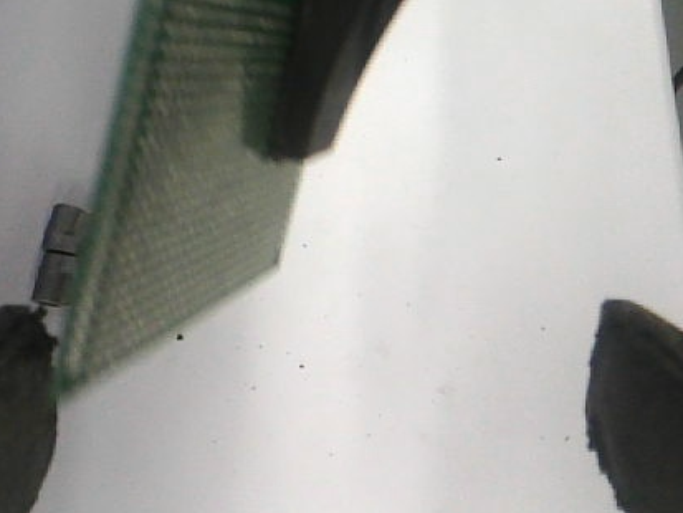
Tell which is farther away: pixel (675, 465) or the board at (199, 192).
The board at (199, 192) is more distant.

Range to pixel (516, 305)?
Approximately 33.3 cm.

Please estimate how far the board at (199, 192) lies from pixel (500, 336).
About 22.8 cm apart.

